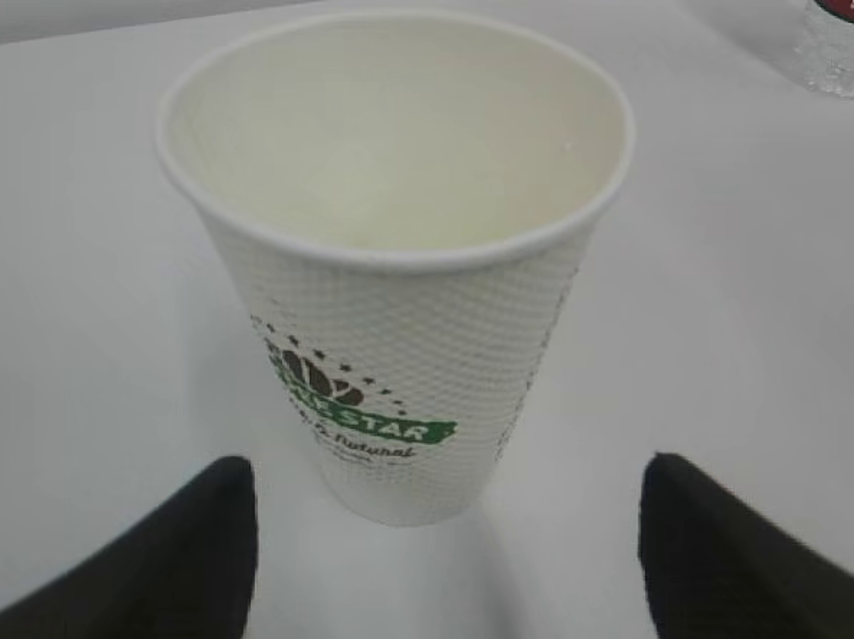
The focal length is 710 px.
Exercise: find the lateral displacement from the fingertips to the paper cup at [402, 272]. Reply in plain English.
My estimate is 0.3 inches left.
I'd like the distance from the camera to the paper cup at [402, 272]. Reply in plain English.
It's about 4.4 inches away.
Along the gripper frame's vertical axis, how far is the paper cup at [402, 272] from where the gripper points? Reply in plain English.
1.6 inches up in the tool frame.
